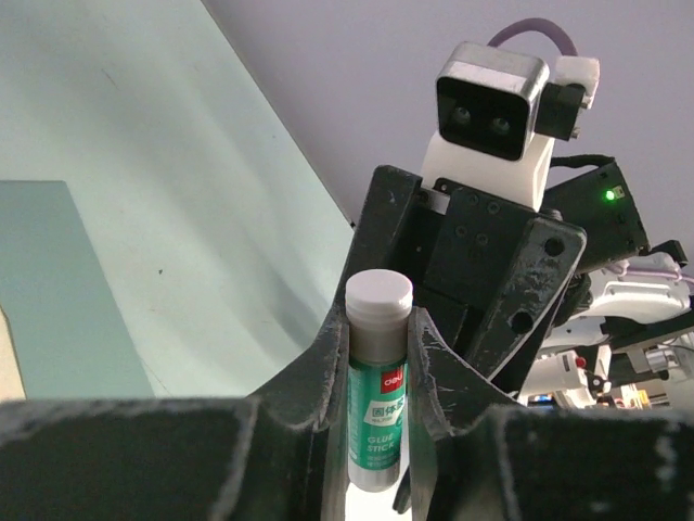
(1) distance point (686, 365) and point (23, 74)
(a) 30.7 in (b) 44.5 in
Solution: b
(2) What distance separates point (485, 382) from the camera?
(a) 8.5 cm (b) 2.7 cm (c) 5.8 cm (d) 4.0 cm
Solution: a
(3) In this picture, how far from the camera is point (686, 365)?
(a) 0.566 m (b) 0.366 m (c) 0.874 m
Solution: c
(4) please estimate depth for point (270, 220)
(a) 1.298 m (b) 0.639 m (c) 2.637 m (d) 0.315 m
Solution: b
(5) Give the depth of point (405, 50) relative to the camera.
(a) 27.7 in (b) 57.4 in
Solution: a
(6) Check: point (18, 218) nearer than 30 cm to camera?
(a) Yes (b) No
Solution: b
